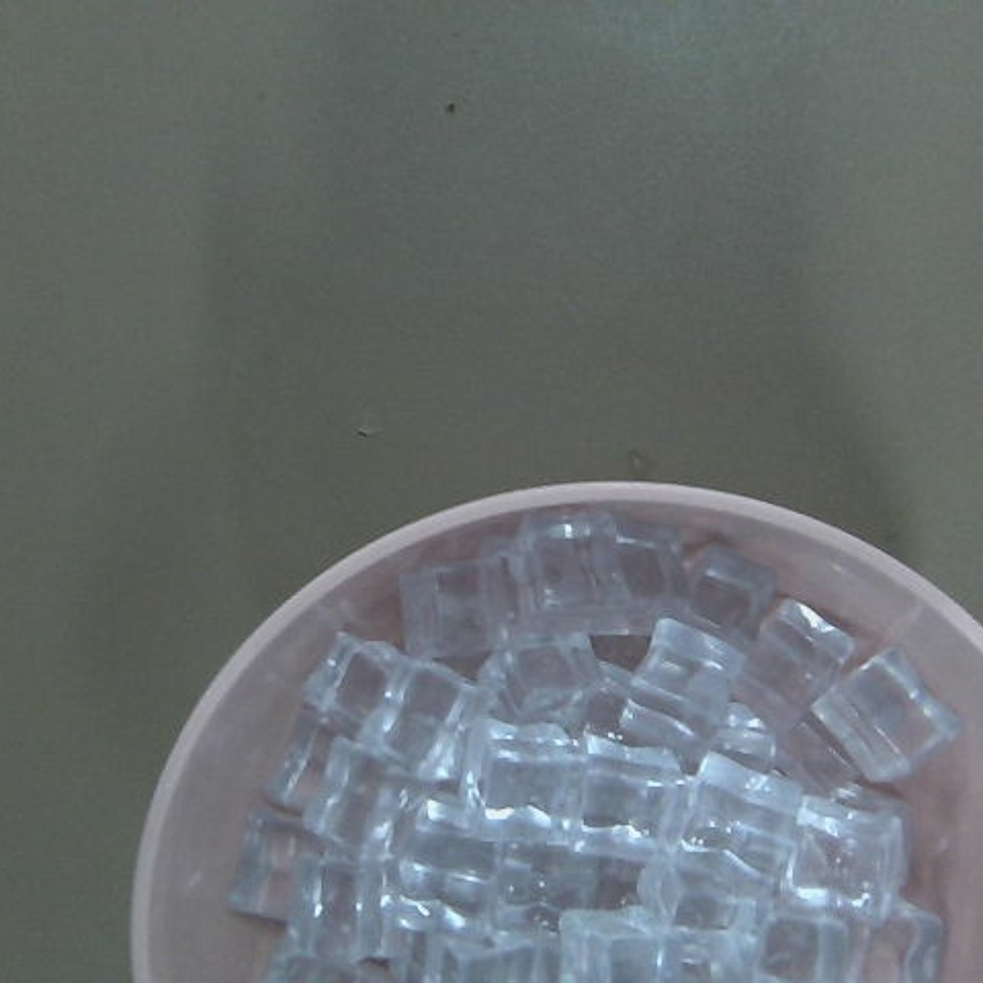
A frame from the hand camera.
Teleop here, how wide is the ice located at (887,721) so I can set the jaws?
2.4cm
